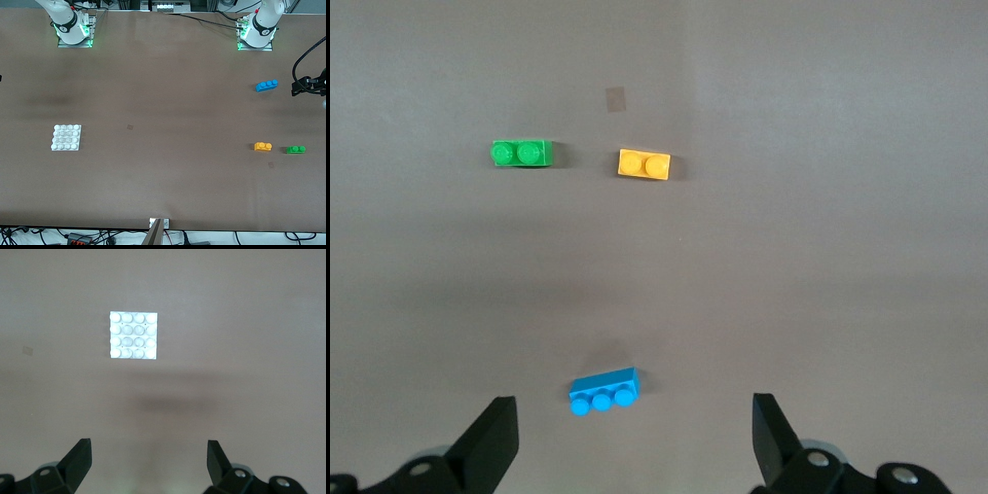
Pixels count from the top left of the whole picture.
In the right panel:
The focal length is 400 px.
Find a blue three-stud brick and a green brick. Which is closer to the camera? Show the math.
Blue three-stud brick: at (604, 391), depth ≈ 56.4 cm
Green brick: at (522, 154), depth ≈ 47.7 cm
Comparison: 47.7 < 56.4
Answer: green brick
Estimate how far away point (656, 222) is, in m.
0.550
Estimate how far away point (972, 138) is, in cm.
52.8
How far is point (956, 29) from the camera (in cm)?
49.7
